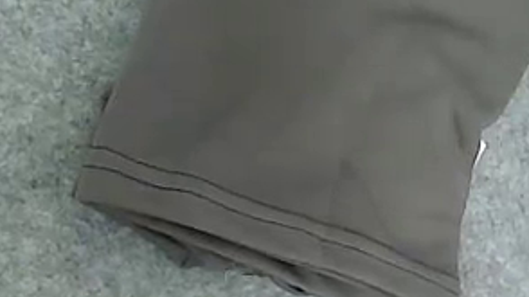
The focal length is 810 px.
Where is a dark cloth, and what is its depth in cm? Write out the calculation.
Location: (331, 44)
Endpoints: (147, 4), (481, 127)
Span in the image = sqrt((481 - 147)**2 + (127 - 4)**2) = 356 px
Actual span ~ 14.0 cm
Depth = focal length * actual span / span in the image = 810 * 14.0 / 356 = 31.9 cm
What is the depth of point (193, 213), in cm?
27.8
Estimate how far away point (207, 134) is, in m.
0.290
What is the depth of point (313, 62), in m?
0.309
